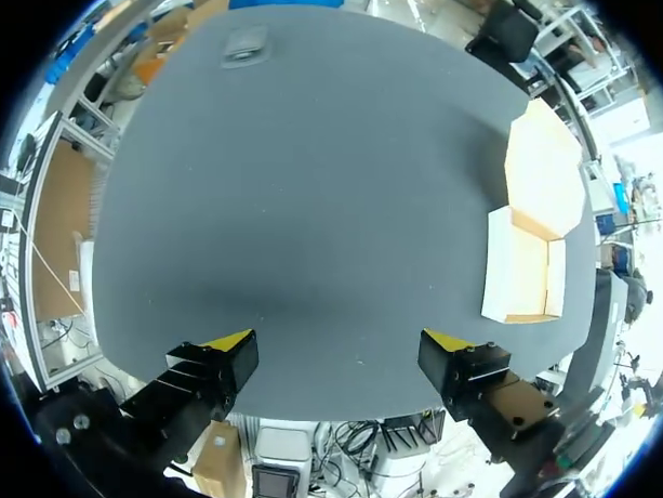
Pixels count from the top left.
**If I'm looking through this camera, how far away is the spot at 451,205? (Unit: cm) Round it. Return JSON.**
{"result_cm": 25}

**If I'm looking through this camera, how far away is the spot at 279,429? (Unit: cm) Round it. Return JSON.**
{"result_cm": 78}

**If I'm looking through this camera, how far away is the spot at 367,331? (Unit: cm) Round it. Return JSON.**
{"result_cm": 23}

**If I'm looking through this camera, how far away is the spot at 397,215? (Unit: cm) Round it. Return JSON.**
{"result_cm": 24}

**If I'm looking through this camera, how far away is the spot at 216,95? (Unit: cm) Round it. Return JSON.**
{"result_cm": 22}

**If I'm looking through this camera, how far away is the spot at 339,303? (Unit: cm) Round it. Return JSON.**
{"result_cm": 22}

**Please report the distance between the lens and the spot at 525,239. (Unit: cm) Round it. Return JSON.**
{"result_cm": 27}

**In three-dimensional space, how far apart are the spot at 367,331 and the spot at 451,205? (Unit: cm) Round it. Return JSON.**
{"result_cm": 18}

